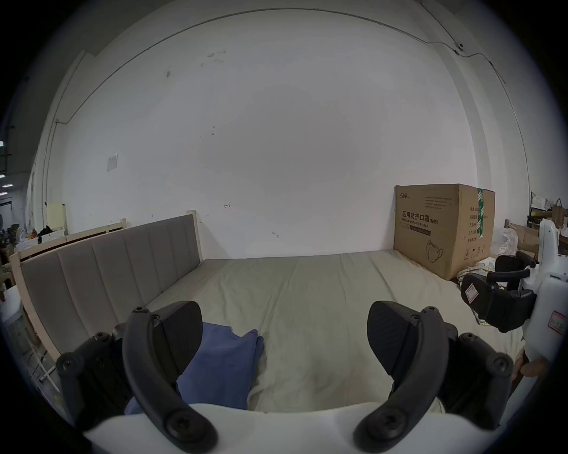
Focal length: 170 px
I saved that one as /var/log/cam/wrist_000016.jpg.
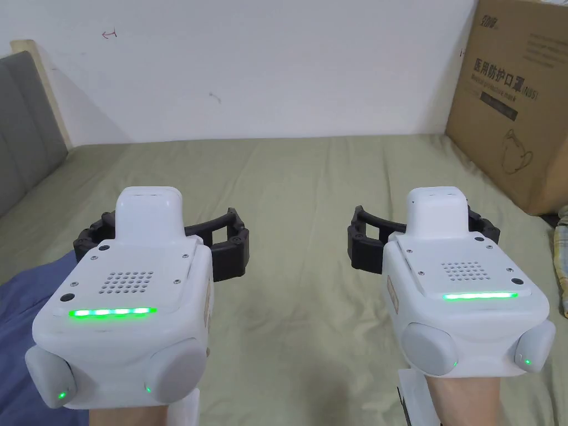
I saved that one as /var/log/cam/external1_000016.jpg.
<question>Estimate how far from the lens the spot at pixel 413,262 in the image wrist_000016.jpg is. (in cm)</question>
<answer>Roughly 83.6 cm</answer>
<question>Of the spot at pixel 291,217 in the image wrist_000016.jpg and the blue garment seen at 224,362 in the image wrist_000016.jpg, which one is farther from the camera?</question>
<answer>The spot at pixel 291,217 in the image wrist_000016.jpg</answer>
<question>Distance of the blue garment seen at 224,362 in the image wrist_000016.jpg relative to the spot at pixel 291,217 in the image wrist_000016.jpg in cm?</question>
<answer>Roughly 93.1 cm</answer>
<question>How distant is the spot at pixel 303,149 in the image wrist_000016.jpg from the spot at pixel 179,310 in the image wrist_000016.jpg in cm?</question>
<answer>Roughly 115.0 cm</answer>
